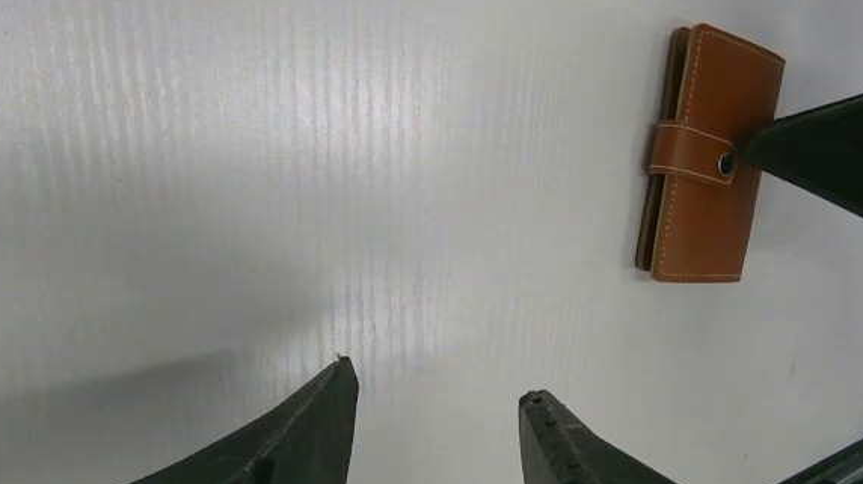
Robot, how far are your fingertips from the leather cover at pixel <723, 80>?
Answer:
approximately 19.3 cm
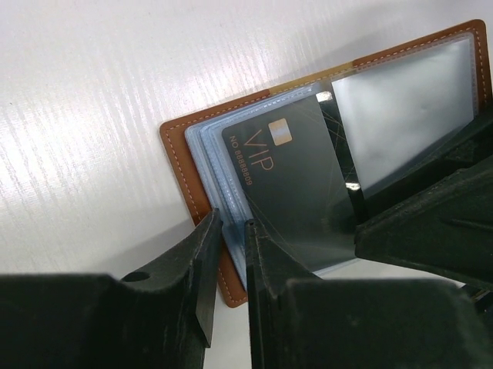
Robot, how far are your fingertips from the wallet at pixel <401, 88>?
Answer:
approximately 10.8 cm
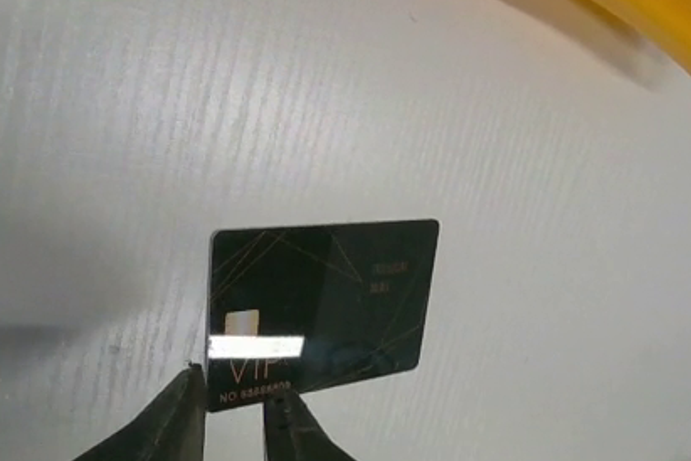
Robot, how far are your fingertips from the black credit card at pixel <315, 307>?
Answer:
approximately 6.0 cm
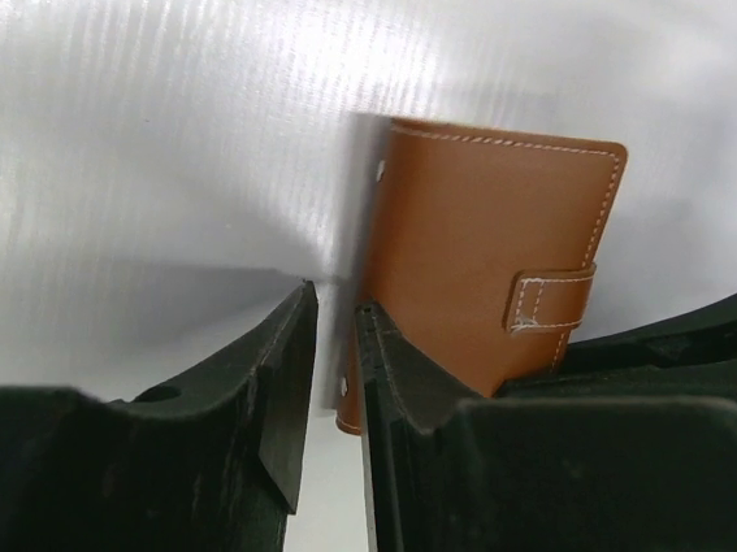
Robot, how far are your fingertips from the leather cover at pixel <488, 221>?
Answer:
approximately 5.3 cm
